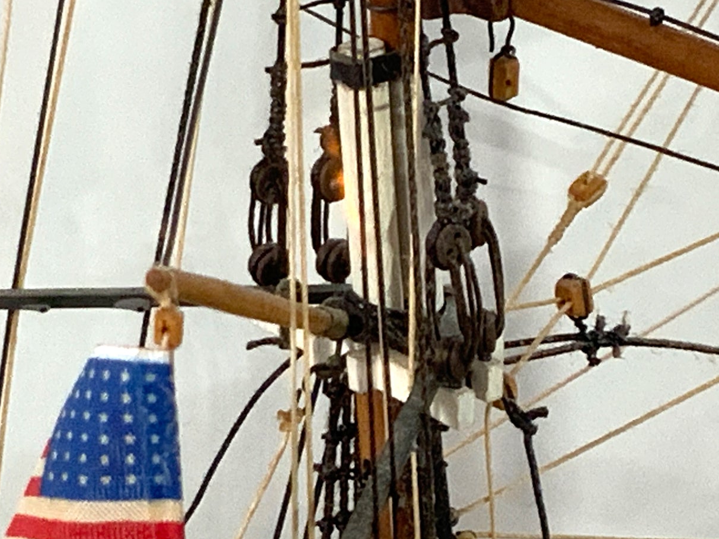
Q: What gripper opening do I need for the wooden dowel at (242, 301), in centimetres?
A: Roughly 0.3 centimetres.
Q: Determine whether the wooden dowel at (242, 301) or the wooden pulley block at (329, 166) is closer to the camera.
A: I'd say the wooden dowel.
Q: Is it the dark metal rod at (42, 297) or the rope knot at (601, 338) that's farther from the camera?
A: The rope knot, I'd say.
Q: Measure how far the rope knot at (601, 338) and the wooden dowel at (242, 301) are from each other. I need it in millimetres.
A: Best guess: 72 millimetres.
